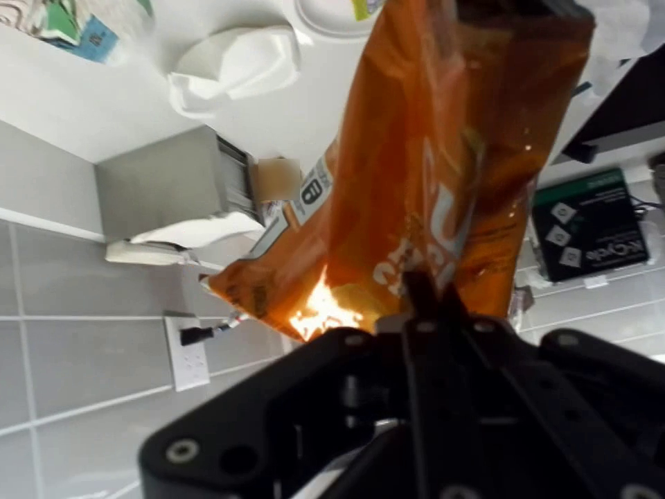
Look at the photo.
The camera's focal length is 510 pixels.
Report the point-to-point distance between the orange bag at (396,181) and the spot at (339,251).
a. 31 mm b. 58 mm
a. 31 mm
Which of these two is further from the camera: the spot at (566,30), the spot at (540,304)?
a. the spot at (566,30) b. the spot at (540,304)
b. the spot at (540,304)
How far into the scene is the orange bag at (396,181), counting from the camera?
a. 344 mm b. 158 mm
b. 158 mm
